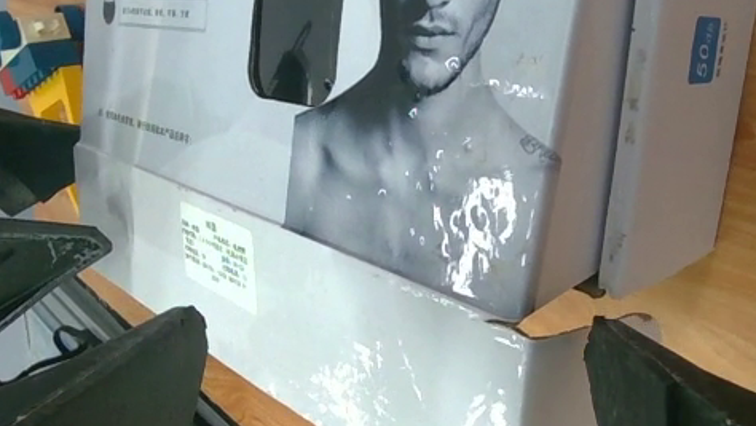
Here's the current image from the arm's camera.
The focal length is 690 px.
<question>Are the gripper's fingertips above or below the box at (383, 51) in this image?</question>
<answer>Below.</answer>
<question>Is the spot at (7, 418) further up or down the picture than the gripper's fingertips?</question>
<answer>Down.</answer>
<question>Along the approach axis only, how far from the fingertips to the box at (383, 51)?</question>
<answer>6.6 centimetres forward.</answer>
